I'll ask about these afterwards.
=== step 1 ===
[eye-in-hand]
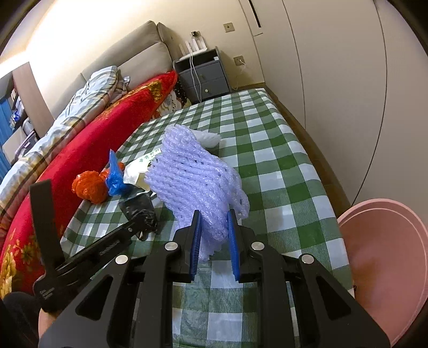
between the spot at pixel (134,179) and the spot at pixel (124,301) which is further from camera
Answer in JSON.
{"result": "spot at pixel (134,179)"}

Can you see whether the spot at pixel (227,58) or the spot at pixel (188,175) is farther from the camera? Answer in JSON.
{"result": "spot at pixel (227,58)"}

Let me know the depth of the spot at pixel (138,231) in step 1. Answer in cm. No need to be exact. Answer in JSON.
{"result_cm": 19}

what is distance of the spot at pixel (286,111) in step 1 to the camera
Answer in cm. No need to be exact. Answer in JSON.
{"result_cm": 92}

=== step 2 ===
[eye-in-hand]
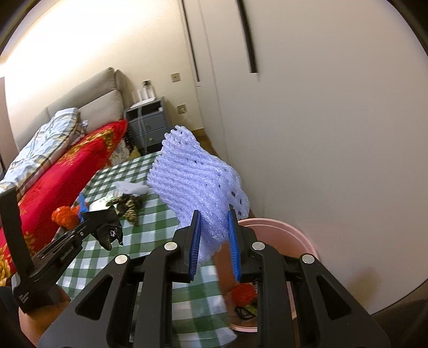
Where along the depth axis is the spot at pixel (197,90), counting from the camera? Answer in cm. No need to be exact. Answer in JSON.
{"result_cm": 139}

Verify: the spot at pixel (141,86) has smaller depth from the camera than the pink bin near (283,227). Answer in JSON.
{"result": false}

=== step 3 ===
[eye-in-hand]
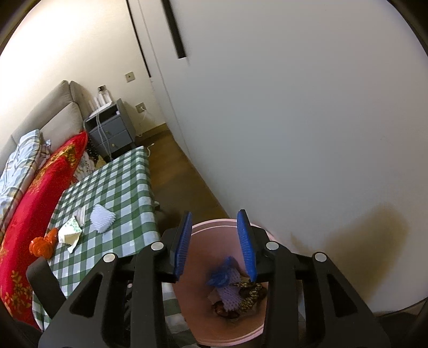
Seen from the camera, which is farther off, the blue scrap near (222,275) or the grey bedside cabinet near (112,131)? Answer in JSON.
{"result": "grey bedside cabinet"}

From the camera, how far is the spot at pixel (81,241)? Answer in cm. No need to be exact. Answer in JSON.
{"result_cm": 31}

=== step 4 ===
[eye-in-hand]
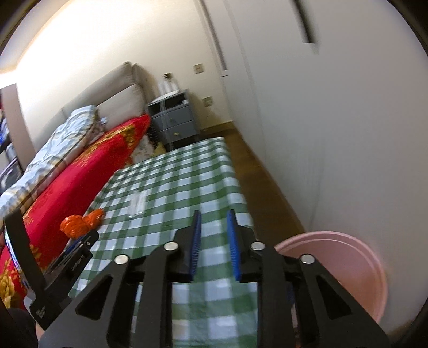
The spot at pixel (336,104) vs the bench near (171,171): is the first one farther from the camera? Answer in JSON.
{"result": false}

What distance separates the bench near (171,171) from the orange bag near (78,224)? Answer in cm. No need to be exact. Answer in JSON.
{"result_cm": 32}

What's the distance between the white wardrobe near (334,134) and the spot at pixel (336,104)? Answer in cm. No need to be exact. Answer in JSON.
{"result_cm": 6}

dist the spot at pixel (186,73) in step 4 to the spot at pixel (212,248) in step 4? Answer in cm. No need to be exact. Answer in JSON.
{"result_cm": 152}

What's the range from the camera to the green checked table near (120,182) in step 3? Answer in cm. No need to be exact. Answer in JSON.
{"result_cm": 47}

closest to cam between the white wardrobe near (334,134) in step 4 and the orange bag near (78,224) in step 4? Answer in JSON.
{"result": "white wardrobe"}

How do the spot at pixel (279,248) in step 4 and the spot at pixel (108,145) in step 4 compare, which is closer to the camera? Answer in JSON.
{"result": "spot at pixel (279,248) in step 4"}

